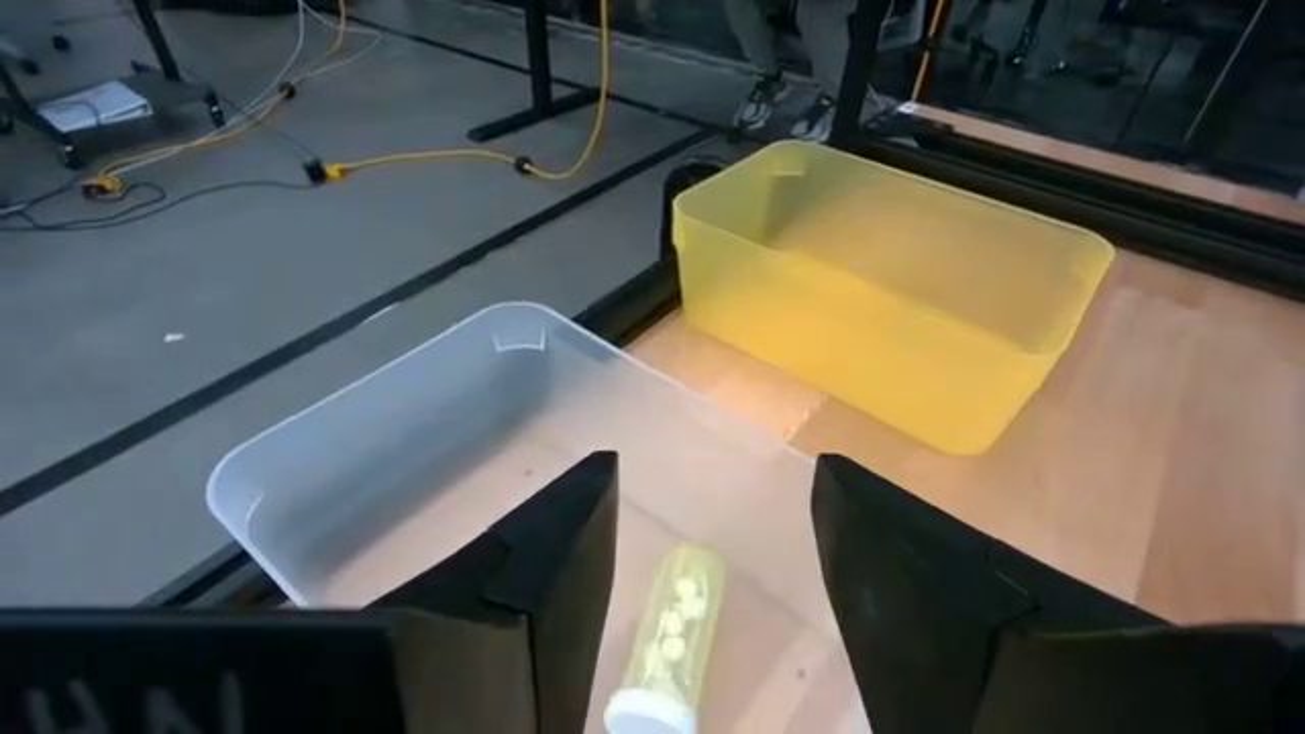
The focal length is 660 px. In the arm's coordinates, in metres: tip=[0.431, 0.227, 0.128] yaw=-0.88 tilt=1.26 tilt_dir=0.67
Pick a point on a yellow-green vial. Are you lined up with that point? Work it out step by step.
Yellow-green vial: at (655, 702)
Where the gripper would land if lowered straight down: below the image
Offset right in the image ≈ -0.005 m
Offset up in the image ≈ 0.014 m
Image right, in the arm's axes = (cos(yaw), sin(yaw)) = (cos(-0.88), sin(-0.88)) = (0.637, -0.771)
Image up, in the arm's axes = (-sin(yaw), cos(yaw)) = (0.771, 0.637)
Move = offset right * image right + offset up * image up = -0.005 * (0.637, -0.771) + 0.014 * (0.771, 0.637) = (0.008, 0.013) m
Target = tip + move = (0.431, 0.227) + (0.008, 0.013) = (0.439, 0.240) m
Length of the move = sqrt(0.008^2 + 0.013^2) = 0.015 m
Lined up (within 0.02 m)? 0.015 < 0.02, so yes
